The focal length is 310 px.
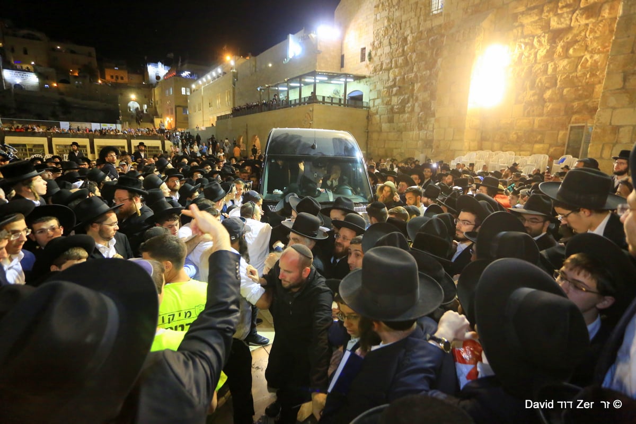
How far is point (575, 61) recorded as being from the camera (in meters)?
11.6

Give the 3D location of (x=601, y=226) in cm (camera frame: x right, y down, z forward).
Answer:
(267, 14, 288)

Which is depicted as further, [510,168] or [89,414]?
[510,168]

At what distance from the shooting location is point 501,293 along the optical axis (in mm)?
1336

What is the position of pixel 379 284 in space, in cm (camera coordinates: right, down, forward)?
(35, 41, 173)

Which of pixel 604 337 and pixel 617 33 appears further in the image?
pixel 617 33

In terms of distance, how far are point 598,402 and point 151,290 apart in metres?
1.56

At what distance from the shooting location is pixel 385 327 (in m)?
1.74

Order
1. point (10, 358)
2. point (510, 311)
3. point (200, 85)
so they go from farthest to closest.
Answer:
point (200, 85)
point (510, 311)
point (10, 358)

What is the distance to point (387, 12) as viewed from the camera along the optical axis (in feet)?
64.1

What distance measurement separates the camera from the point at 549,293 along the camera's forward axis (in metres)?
1.21

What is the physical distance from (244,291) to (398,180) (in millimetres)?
6463

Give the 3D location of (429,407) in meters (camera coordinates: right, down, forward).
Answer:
(0.34, 0.59, 0.93)

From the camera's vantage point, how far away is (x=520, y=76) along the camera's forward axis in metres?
13.4

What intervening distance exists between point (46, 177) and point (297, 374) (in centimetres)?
699

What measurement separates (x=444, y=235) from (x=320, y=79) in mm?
23287

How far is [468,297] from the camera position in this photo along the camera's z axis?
2070 millimetres

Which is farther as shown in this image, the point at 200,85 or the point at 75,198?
the point at 200,85

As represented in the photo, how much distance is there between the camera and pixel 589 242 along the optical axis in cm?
204

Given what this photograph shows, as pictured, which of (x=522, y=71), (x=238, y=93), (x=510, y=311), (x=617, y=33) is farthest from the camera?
(x=238, y=93)

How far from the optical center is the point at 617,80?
26.6ft

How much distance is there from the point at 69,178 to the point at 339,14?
2335 cm

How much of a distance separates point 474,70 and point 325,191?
1292cm
